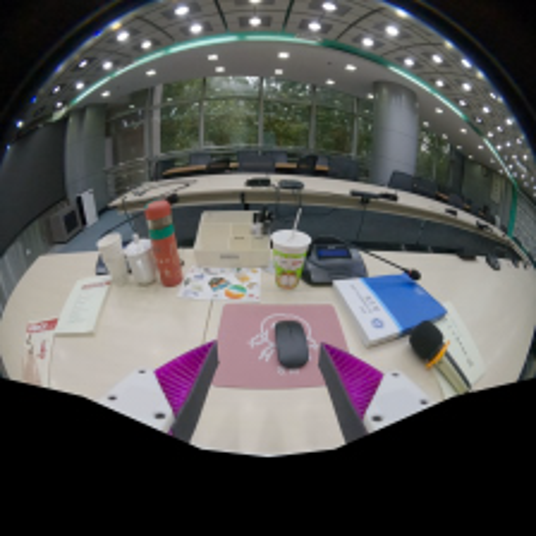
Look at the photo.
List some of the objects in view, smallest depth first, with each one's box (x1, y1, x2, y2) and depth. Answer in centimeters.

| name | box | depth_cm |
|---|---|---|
| black computer mouse | [275, 321, 309, 368] | 35.0 |
| pink mouse pad | [213, 304, 347, 390] | 40.7 |
| red thermos bottle | [146, 201, 182, 287] | 42.3 |
| white paper cup | [96, 234, 127, 285] | 43.4 |
| blue and white book | [333, 273, 447, 347] | 43.8 |
| white paper cup | [270, 230, 311, 290] | 45.3 |
| white ceramic mug | [124, 234, 156, 285] | 46.2 |
| sticker sheet | [179, 268, 261, 302] | 54.0 |
| beige box | [194, 211, 270, 268] | 62.0 |

